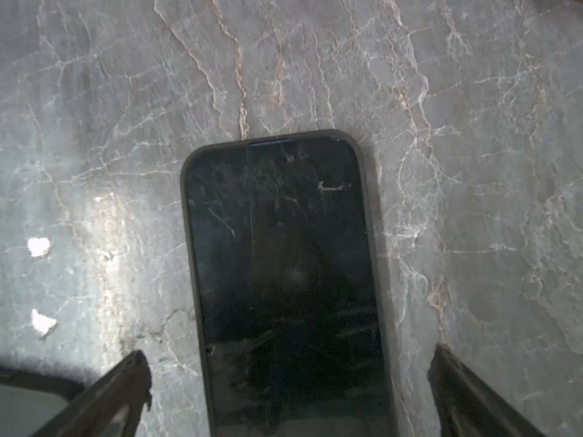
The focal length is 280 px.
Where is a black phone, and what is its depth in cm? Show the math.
Position in the image: (283, 270)
Edges: (196, 318), (377, 296)
Span in the image = sqrt((377 - 196)**2 + (318 - 296)**2) = 182 px
Real span ~ 7.2 cm
Distance = focal length * real span / span in the image = 280 * 7.2 / 182 = 11.1 cm
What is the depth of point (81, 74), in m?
0.123
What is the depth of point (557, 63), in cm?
13.2
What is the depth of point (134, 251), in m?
0.121
